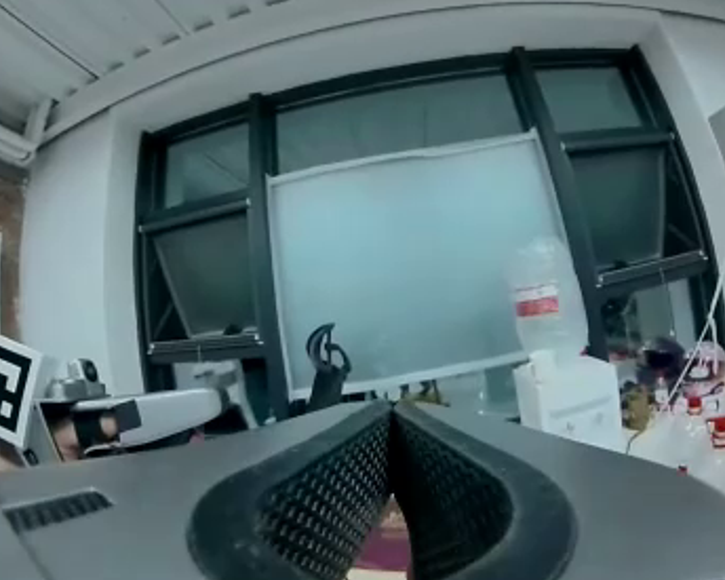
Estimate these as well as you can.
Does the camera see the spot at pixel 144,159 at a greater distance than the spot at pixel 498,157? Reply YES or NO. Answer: YES
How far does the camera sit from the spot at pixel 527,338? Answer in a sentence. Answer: The spot at pixel 527,338 appears at a camera distance of 1.04 m.
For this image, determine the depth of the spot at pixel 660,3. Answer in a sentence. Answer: The camera's distance to the spot at pixel 660,3 comes out to 0.96 m.
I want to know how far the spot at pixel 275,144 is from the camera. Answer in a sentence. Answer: The spot at pixel 275,144 lies at roughly 1.81 m from the camera.
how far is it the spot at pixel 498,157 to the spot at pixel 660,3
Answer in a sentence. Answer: Between the spot at pixel 498,157 and the spot at pixel 660,3, the distance is 1.56 m.
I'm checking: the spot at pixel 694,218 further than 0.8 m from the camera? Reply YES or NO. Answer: YES
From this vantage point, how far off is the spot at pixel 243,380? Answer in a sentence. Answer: The image puts the spot at pixel 243,380 at a depth of 1.82 m.
